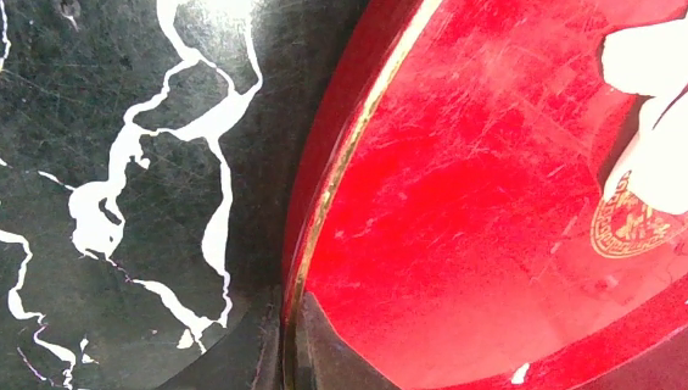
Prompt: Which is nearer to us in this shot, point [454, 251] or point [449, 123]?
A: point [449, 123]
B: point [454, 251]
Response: A

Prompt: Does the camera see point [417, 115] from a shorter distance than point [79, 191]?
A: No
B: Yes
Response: A

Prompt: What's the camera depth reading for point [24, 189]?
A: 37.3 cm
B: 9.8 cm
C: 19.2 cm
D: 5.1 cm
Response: B

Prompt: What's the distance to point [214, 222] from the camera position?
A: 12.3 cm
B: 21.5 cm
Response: A

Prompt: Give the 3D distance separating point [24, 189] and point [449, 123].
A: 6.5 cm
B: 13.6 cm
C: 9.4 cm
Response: C

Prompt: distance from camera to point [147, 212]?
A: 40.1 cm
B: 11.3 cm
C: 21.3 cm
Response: B

